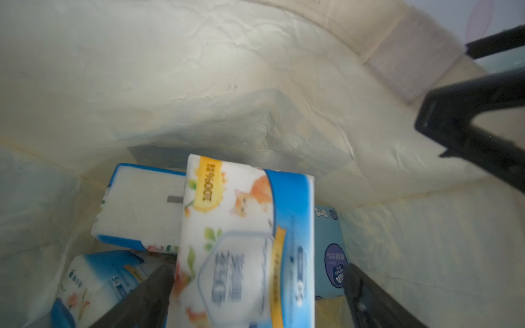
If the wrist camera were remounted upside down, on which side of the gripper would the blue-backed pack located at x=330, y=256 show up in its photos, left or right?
left
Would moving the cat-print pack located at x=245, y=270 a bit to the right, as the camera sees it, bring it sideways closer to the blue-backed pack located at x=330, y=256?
yes
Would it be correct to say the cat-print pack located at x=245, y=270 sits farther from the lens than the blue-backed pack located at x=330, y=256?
no
